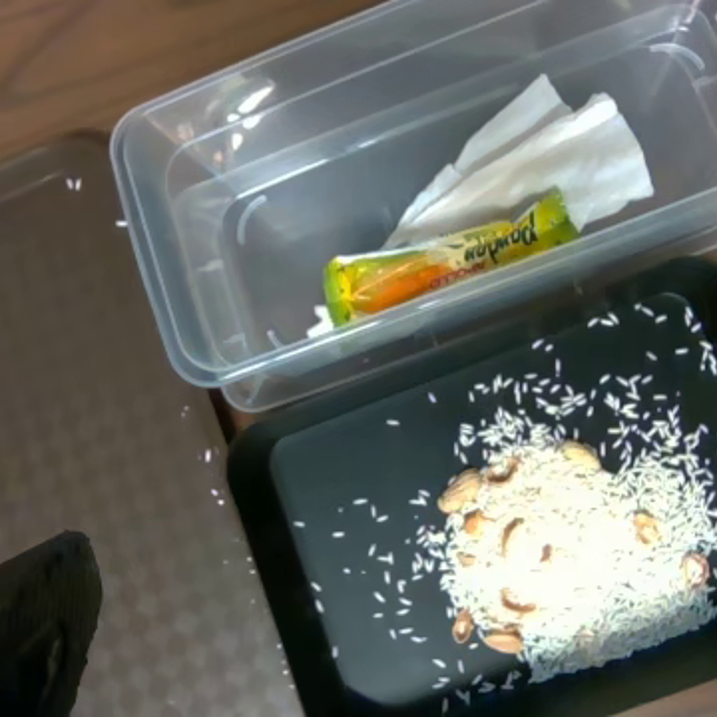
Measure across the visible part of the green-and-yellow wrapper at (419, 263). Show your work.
True span ≈ 13.2 cm
Edges: (325, 295), (567, 215)
Apparent span = sqrt((567 - 325)^2 + (295 - 215)^2) = 255 px
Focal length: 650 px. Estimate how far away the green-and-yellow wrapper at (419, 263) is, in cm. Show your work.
Distance from the camera = focal length * true span / apparent span = 650 * 13.2 / 255 = 33.6 cm
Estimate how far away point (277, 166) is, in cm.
36.8
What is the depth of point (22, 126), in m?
0.405
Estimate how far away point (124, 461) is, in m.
0.371
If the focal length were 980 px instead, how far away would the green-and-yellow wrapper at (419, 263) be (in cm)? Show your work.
Distance from the camera = focal length * true span / apparent span = 980 * 13.2 / 255 = 50.7 cm
